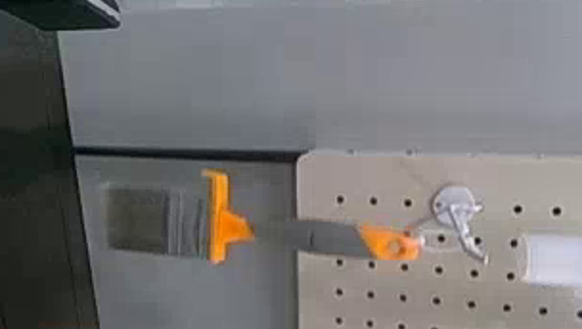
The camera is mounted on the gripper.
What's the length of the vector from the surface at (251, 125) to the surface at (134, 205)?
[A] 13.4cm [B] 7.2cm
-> A
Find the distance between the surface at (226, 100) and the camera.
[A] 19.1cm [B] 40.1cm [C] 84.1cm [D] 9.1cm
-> B
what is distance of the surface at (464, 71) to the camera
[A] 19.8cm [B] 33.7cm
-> B
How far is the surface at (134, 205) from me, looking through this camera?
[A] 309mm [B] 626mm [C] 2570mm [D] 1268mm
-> A
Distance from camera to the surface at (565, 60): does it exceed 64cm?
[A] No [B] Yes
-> A
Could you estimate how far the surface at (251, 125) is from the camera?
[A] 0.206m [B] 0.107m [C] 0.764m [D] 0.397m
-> D
